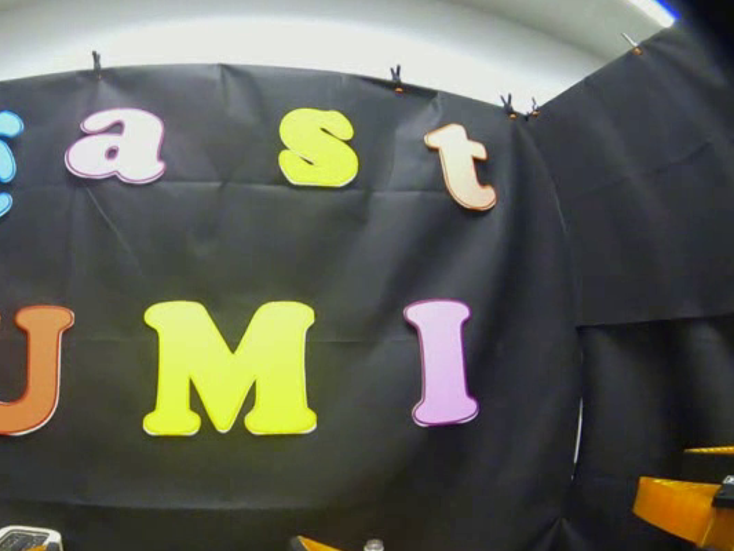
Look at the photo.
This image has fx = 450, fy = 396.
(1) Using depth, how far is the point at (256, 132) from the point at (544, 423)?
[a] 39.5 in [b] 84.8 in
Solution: [a]
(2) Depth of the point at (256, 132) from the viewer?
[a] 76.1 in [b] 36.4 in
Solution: [b]
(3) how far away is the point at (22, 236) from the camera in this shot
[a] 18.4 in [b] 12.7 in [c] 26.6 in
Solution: [c]
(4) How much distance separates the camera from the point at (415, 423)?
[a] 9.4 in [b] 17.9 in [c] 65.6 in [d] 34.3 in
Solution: [d]
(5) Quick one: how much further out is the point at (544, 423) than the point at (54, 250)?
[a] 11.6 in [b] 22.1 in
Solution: [a]
